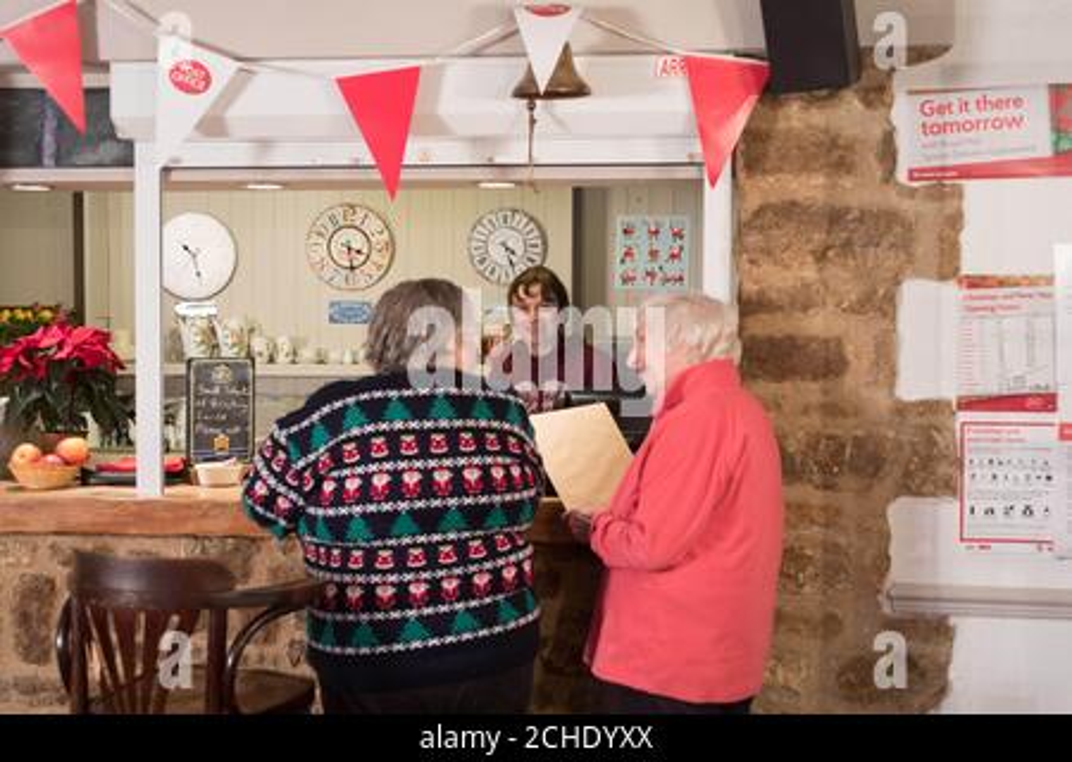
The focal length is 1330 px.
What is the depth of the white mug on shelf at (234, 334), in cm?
743.0
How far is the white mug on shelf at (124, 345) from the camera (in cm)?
738.5
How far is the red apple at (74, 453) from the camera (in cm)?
416.4
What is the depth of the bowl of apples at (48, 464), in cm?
411.7
